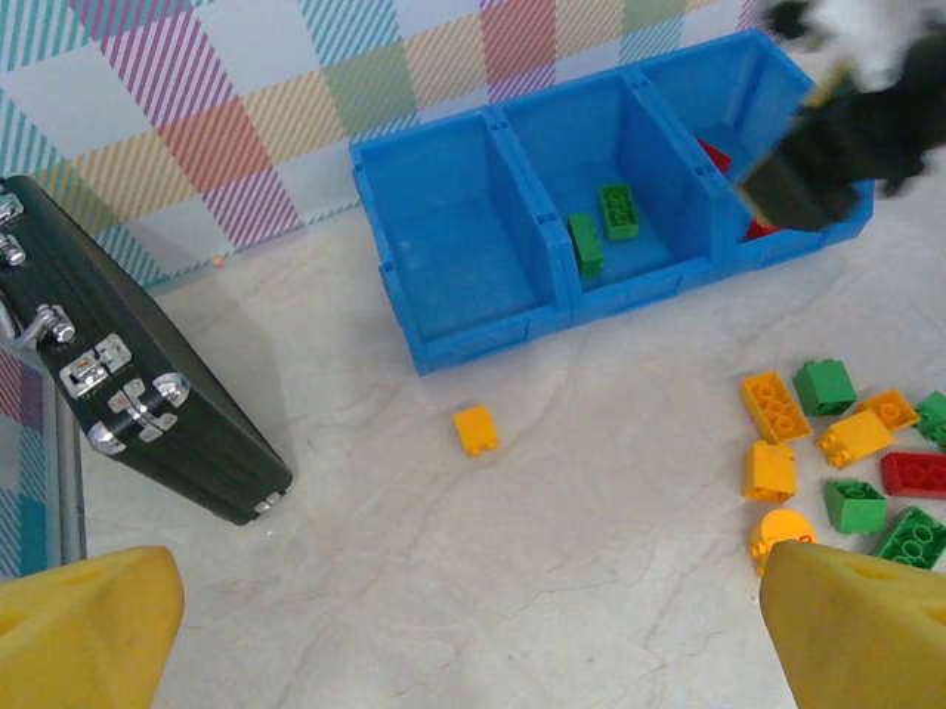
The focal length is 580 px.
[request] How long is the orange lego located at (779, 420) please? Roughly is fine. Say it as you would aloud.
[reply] six centimetres
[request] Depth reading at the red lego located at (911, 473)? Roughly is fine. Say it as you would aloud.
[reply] forty-seven centimetres
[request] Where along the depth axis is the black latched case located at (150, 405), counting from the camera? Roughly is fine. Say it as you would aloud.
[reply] thirty-five centimetres
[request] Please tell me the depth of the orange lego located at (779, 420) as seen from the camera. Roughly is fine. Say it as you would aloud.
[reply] fifty centimetres
